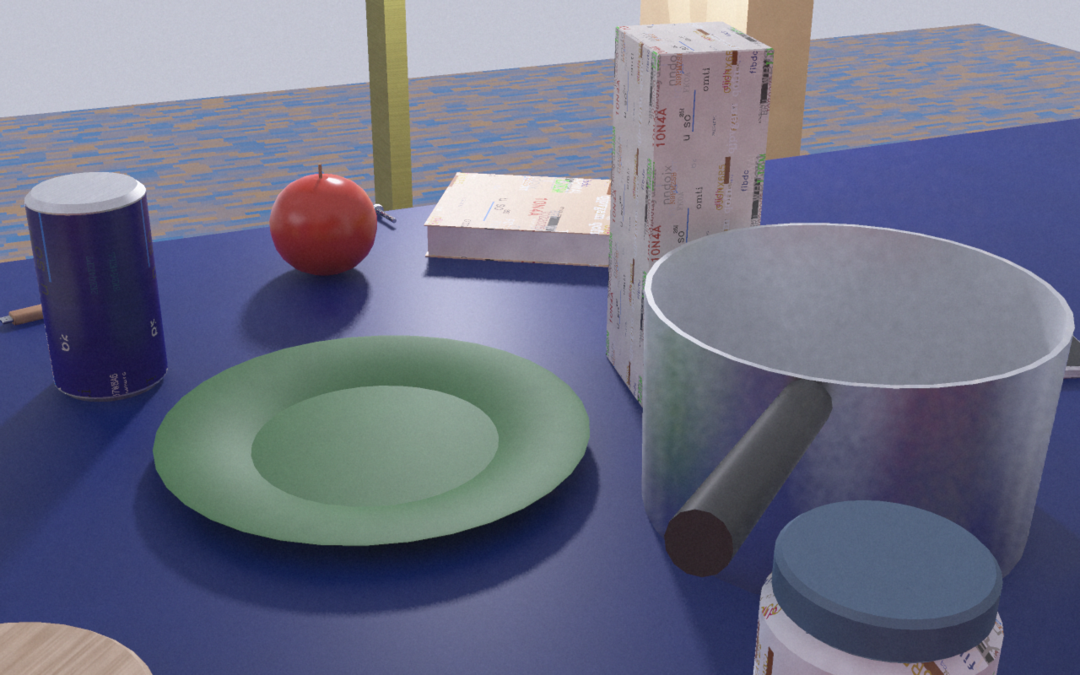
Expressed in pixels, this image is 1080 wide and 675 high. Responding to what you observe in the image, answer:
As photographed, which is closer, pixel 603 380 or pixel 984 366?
pixel 984 366

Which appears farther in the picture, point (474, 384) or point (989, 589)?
point (474, 384)

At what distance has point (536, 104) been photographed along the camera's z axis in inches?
198.37

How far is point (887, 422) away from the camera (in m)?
0.552

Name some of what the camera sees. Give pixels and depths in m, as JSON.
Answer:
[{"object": "box", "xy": [679, 157], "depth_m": 0.713}, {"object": "can", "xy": [97, 284], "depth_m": 0.744}]

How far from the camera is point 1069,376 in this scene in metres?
0.810

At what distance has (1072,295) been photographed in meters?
0.931

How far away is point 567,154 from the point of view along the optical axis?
14.588ft

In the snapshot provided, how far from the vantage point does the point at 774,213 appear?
1.086 metres

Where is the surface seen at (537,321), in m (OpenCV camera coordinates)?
(-0.002, -0.010, 0.885)

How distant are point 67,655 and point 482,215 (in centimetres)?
53.0

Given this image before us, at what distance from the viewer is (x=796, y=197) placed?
112.4cm

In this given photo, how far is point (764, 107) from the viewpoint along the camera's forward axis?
2.340 ft

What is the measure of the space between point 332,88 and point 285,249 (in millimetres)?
4458

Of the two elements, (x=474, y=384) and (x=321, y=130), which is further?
(x=321, y=130)

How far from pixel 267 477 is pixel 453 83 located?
4.767 meters

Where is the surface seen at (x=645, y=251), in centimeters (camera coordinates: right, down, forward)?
(5.9, -4.8, 73.9)

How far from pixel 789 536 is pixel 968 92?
5205 millimetres
